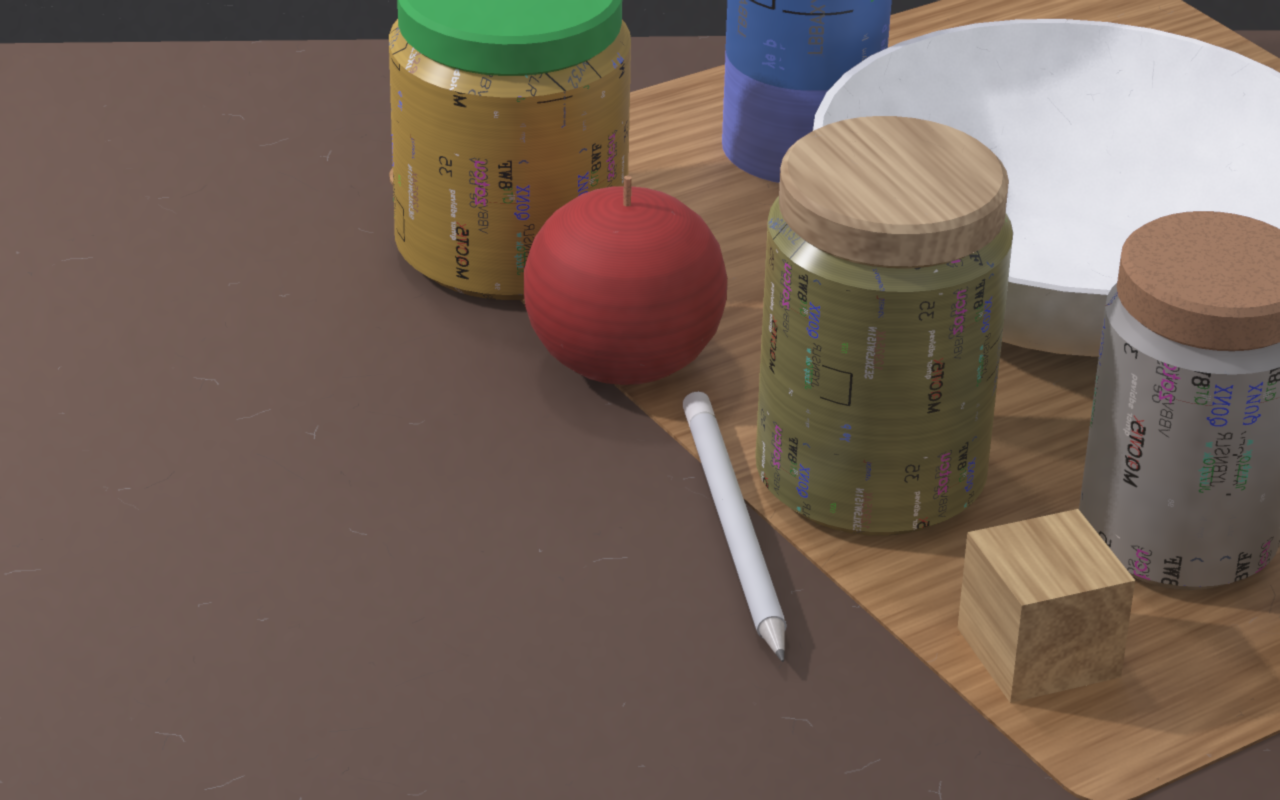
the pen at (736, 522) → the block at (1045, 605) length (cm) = 11.4
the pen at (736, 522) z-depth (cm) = 92.6
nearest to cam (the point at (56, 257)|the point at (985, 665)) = point at (985, 665)
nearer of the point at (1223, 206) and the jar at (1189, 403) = jar at (1189, 403)
